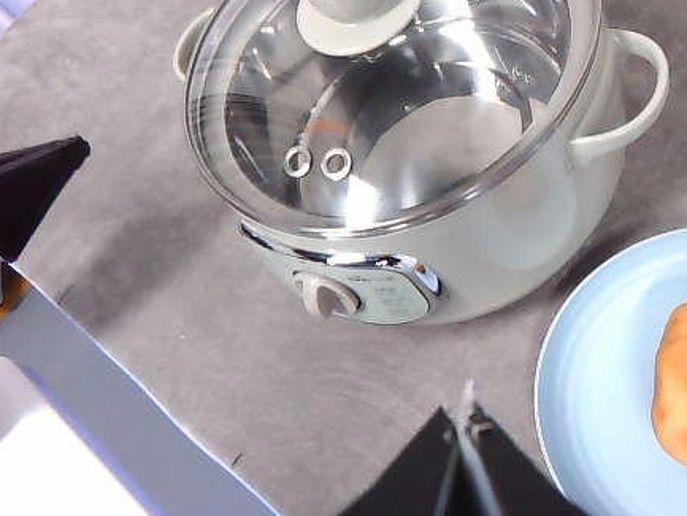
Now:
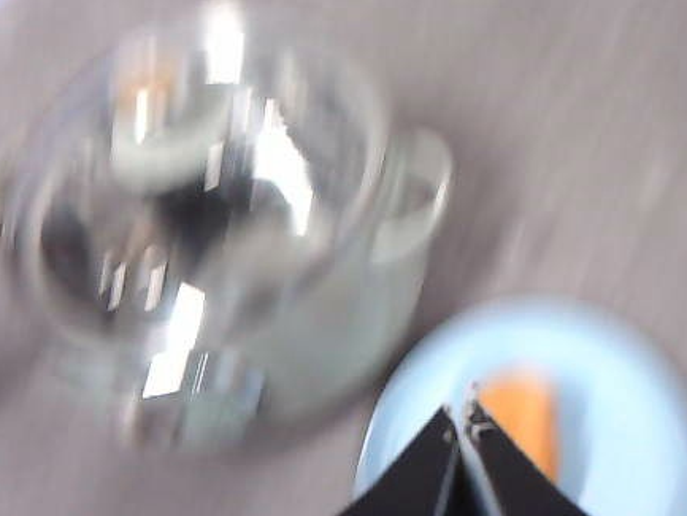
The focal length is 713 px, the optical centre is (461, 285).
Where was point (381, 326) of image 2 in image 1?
[569, 230]
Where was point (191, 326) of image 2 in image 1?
[376, 218]
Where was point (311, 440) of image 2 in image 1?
[482, 340]
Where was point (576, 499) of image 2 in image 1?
out of view
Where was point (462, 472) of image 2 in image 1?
on the gripper
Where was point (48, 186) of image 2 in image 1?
[235, 53]
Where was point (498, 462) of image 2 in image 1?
on the gripper
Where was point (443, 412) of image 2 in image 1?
on the gripper
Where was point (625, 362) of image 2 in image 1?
out of view
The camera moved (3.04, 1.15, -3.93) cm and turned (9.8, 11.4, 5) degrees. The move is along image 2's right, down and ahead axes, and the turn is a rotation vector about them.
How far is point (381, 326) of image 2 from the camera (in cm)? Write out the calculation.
Same point in image 1: (569, 230)
Lens distortion: small
Without the rotation = (569, 230) rotated by (-9.8, -11.4, -5) degrees = (426, 350)
Shift in x = 426 - 381 = 45 px
Pixels from centre = 426 - 461 = -35 px
Depth = (focal length * move right - pixels from centre * move ahead) / shift = (713 * 3.04 - (-35) * (-3.93)) / 45 = (2167.52 - 137.55) / 45 = 2029.97 / 45 = 45.1 cm
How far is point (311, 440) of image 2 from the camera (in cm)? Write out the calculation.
Same point in image 1: (482, 340)
Lens distortion: small
Without the rotation = (482, 340) rotated by (-9.8, -11.4, -5) degrees = (348, 472)
Shift in x = 348 - 311 = 37 px
Pixels from centre = 348 - 461 = -113 px
Depth = (focal length * move right - pixels from centre * move ahead) / shift = (713 * 3.04 - (-113) * (-3.93)) / 37 = (2167.52 - 444.09) / 37 = 1723.43 / 37 = 46.6 cm
